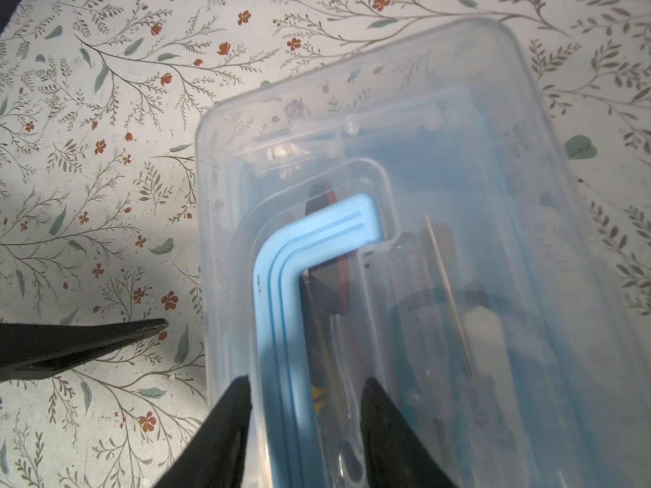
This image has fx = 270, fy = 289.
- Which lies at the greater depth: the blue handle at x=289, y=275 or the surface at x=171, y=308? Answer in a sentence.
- Of the pair the blue handle at x=289, y=275 and the surface at x=171, y=308, the one farther out is the surface at x=171, y=308.
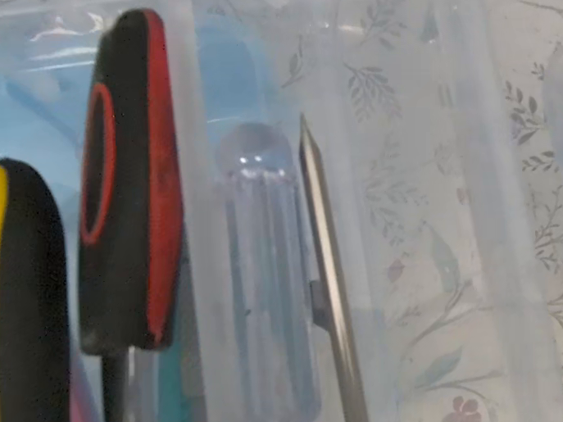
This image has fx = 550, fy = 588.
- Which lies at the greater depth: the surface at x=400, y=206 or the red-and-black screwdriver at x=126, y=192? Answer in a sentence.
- Of the pair the surface at x=400, y=206 and the red-and-black screwdriver at x=126, y=192, the one farther out is the surface at x=400, y=206.
